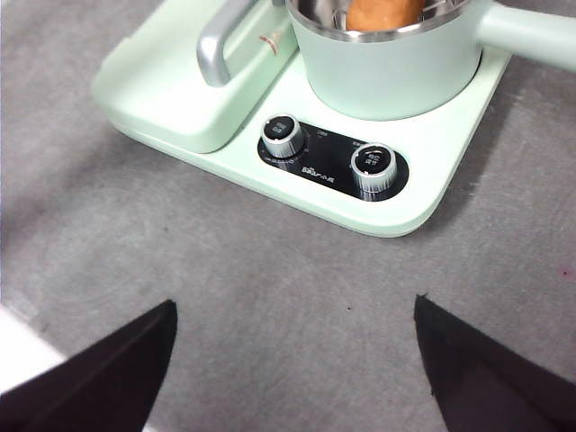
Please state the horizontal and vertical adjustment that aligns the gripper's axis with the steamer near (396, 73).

Right 73 millimeters / up 61 millimeters.

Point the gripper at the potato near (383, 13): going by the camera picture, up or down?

Up.

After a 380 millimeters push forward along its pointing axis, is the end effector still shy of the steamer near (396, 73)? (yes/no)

No.

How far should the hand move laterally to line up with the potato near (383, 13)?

Right 63 millimeters.

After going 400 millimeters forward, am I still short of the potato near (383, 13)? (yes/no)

No.

